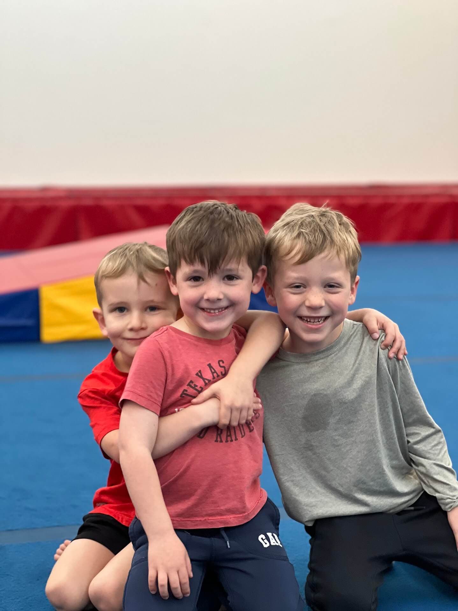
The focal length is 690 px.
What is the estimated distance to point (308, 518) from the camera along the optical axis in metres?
1.56

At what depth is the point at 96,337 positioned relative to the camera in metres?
3.67

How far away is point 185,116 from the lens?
6.47 meters

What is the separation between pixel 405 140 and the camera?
6809 millimetres

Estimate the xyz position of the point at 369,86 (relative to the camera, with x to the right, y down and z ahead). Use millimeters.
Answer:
(1362, -2110, 6629)

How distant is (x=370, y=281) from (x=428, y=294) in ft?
1.63

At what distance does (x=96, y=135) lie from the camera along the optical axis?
21.0 ft

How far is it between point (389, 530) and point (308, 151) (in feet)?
18.1

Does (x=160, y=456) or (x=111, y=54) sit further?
(x=111, y=54)

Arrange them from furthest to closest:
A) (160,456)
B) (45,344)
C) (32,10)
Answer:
(32,10) → (45,344) → (160,456)

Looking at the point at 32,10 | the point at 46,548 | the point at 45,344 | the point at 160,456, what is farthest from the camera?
the point at 32,10

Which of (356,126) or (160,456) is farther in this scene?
(356,126)

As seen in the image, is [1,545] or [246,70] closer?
[1,545]

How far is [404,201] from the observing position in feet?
21.0

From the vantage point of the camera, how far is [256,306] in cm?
363

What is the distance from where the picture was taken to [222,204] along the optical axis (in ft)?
4.74

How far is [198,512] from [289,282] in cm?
51

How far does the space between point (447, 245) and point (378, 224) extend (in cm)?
67

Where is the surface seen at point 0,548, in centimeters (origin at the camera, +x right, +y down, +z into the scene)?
(-59, 62, 176)

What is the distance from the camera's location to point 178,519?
137cm

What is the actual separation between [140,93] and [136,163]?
2.10 ft

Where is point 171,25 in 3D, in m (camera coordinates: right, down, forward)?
(-0.52, -2.56, 6.26)

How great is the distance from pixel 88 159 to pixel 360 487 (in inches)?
214
